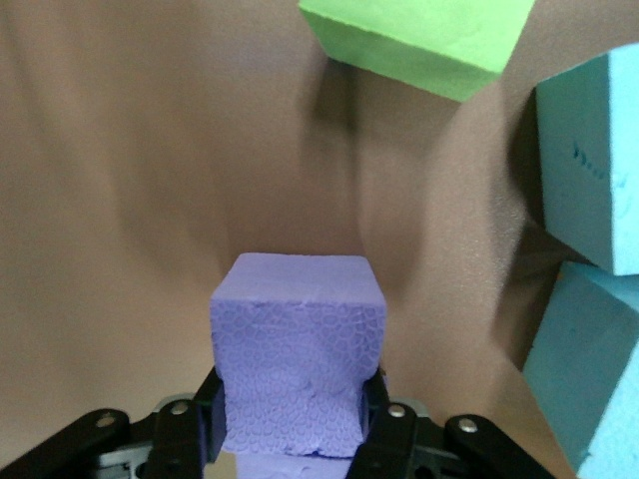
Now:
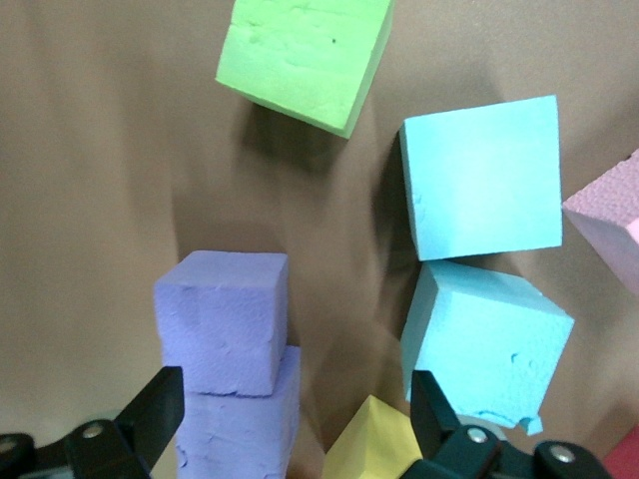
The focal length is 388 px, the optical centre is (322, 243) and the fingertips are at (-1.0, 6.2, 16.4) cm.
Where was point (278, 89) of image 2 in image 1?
[399, 15]
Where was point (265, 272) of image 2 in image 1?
[357, 282]
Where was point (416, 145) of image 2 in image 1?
[629, 91]
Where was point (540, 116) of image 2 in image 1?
out of view
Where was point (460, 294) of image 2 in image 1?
out of view
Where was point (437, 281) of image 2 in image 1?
[634, 308]
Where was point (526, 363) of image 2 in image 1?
out of view
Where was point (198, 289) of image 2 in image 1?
[275, 306]
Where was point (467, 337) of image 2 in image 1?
out of view
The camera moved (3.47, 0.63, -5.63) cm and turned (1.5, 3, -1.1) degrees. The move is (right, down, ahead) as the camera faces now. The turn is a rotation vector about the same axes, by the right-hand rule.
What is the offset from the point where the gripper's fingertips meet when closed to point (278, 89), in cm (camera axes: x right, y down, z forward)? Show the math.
Same point in image 1: (399, 15)
Lens distortion: small
With the camera's turn undone = (399, 15) rotated by (-1.5, -3, 1.1) degrees = (381, 32)
Shift in x = 381 − 278 = 103 px
Pixels from centre = 381 − 322 = 59 px
Depth = (focal length × move right − pixels from centre × move ahead) ÷ shift = (388 × 3.47 − 59 × (-5.63)) ÷ 103 = (1346.36 − (-332.17)) ÷ 103 = 1678.53 ÷ 103 = 16.3 cm
Right of the camera = (x − centre x) × depth ÷ focal length = (278 − 322) × 16.3 ÷ 388 = -1.8 cm
Down from the camera = (y − centre y) × depth ÷ focal length = (89 − 243) × 16.3 ÷ 388 = -6.5 cm
Offset = (right, down, depth) − fingertips = (-1.8, -6.5, 16.3) − (-1.0, 6.2, 16.4) = (-0.8, -12.7, -0.1) cm
Between the fingers? no
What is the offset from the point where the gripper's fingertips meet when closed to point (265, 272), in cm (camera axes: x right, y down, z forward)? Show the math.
Same point in image 1: (357, 282)
Lens distortion: small
With the camera's turn undone = (357, 282) rotated by (-1.5, -3, 1.1) degrees = (336, 293)
Shift in x = 336 − 265 = 71 px
Pixels from centre = 336 − 322 = 14 px
Depth = (focal length × move right − pixels from centre × move ahead) ÷ shift = (388 × 3.47 − 14 × (-5.63)) ÷ 71 = (1346.36 − (-78.82)) ÷ 71 = 1425.18 ÷ 71 = 20.1 cm
Right of the camera = (x − centre x) × depth ÷ focal length = (265 − 322) × 20.1 ÷ 388 = -3.0 cm
Down from the camera = (y − centre y) × depth ÷ focal length = (272 − 243) × 20.1 ÷ 388 = 1.5 cm
Offset = (right, down, depth) − fingertips = (-3.0, 1.5, 20.1) − (-1.0, 6.2, 16.4) = (-2.0, -4.7, 3.7) cm
Between the fingers? no
